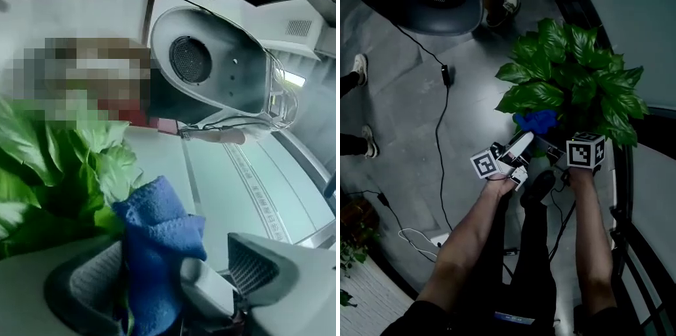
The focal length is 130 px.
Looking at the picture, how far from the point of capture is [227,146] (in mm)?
1342

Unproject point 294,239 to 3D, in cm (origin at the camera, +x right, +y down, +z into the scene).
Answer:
(92.2, 52.8, 65.5)

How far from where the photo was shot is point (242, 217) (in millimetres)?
763

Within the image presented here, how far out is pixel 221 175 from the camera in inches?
39.70

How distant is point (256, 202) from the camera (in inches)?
33.94

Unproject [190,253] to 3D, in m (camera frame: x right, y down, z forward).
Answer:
(0.015, 0.062, 0.085)

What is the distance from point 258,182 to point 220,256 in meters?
0.768

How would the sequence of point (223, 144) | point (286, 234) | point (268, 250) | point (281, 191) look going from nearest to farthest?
1. point (268, 250)
2. point (286, 234)
3. point (281, 191)
4. point (223, 144)

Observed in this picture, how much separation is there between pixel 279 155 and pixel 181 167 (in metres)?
1.492

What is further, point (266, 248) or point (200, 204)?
point (200, 204)

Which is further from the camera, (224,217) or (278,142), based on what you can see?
(278,142)

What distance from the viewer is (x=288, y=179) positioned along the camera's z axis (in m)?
1.125

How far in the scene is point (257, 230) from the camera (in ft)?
2.299

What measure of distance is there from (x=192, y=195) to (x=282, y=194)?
2.950 ft

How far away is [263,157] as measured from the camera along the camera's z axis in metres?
1.321

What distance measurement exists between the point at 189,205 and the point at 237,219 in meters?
0.333

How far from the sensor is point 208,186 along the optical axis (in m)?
0.912

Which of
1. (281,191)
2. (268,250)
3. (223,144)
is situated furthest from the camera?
(223,144)

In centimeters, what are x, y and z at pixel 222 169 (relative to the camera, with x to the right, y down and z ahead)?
(46.1, 1.0, 106.3)

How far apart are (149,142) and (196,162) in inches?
17.83

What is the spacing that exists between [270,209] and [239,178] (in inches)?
13.62

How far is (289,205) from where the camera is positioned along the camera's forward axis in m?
0.877

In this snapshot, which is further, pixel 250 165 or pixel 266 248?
pixel 250 165
